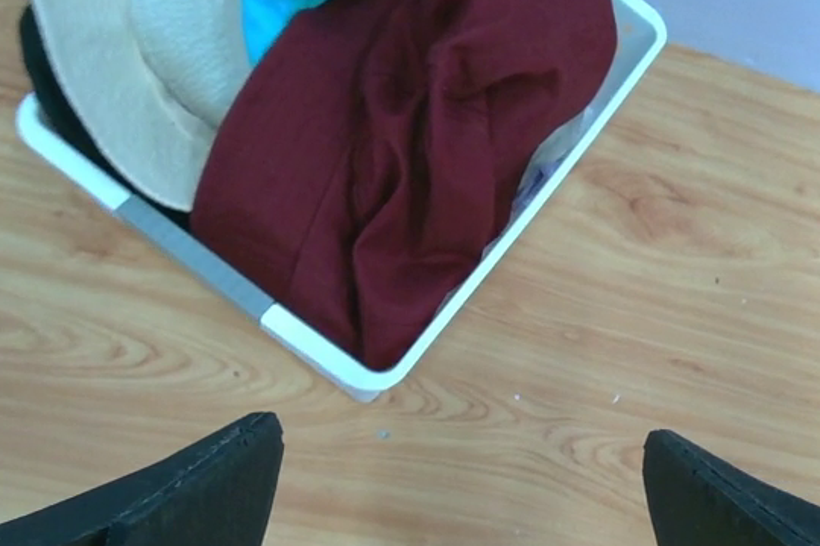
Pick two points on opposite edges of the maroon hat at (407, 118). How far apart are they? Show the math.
Real size ≈ 12.5 cm
Endpoints: (284, 29), (513, 195)
Apparent size = √((513 − 284)² + (195 − 29)²) = 283 px
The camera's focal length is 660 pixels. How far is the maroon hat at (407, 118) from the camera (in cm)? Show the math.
Depth = focal length × real size ÷ apparent size = 660 × 12.5 ÷ 283 = 29.2 cm
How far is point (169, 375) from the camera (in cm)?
35.0
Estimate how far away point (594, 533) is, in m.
0.380
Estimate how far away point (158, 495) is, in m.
0.095
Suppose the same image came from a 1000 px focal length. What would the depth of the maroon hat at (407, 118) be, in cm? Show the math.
Depth = focal length × real size ÷ apparent size = 1000 × 12.5 ÷ 283 = 44.2 cm
